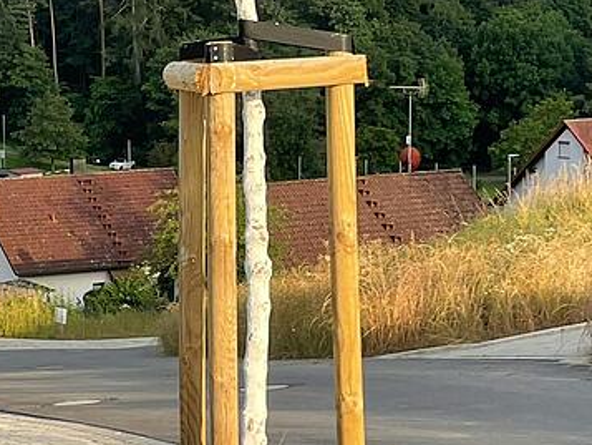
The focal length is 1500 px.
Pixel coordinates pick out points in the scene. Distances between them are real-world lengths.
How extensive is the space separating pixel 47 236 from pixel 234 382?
166 feet

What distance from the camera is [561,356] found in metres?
12.7

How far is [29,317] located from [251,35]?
103 ft

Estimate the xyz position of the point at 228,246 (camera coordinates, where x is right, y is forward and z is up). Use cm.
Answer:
(-21, 473, -8)

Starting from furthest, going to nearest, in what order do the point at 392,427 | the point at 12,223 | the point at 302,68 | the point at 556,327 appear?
the point at 12,223, the point at 556,327, the point at 392,427, the point at 302,68

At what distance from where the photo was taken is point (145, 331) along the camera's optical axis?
3262cm

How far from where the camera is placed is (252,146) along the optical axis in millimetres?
4763

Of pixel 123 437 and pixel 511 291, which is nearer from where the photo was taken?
pixel 123 437

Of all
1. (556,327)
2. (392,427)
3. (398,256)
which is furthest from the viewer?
(398,256)

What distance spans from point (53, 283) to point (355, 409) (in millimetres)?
49254

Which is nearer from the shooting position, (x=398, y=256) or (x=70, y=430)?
(x=70, y=430)

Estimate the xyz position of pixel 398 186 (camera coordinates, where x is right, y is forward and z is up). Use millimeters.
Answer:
(3922, 57880, 1367)

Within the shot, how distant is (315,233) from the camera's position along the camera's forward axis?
50017 millimetres

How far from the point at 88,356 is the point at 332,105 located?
661 inches

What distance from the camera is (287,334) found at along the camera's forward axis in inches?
638

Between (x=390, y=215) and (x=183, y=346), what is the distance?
2020 inches

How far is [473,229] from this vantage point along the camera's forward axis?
19.7 metres

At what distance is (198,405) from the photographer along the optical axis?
190 inches

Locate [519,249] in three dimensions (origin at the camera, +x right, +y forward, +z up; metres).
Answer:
(2.41, 16.45, -0.30)

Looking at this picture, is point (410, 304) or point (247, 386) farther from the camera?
point (410, 304)

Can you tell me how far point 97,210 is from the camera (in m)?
56.7

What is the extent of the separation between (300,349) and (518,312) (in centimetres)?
244

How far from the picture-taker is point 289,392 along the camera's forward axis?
12.2 meters
